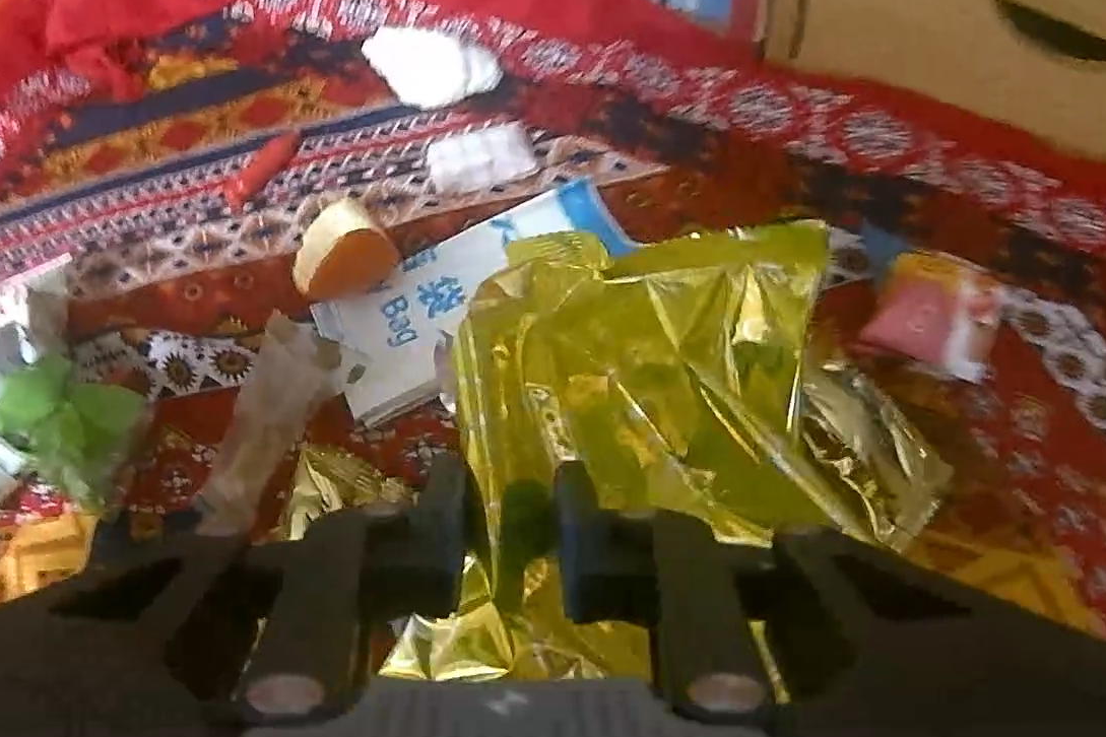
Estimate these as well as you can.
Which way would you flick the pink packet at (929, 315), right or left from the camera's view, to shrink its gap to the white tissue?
Left

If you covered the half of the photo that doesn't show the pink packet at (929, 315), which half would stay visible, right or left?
Right

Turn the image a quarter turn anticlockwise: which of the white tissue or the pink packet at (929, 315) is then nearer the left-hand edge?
The white tissue

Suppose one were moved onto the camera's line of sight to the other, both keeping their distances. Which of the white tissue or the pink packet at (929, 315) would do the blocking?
The pink packet

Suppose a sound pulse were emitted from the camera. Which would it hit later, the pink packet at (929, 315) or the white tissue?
The white tissue

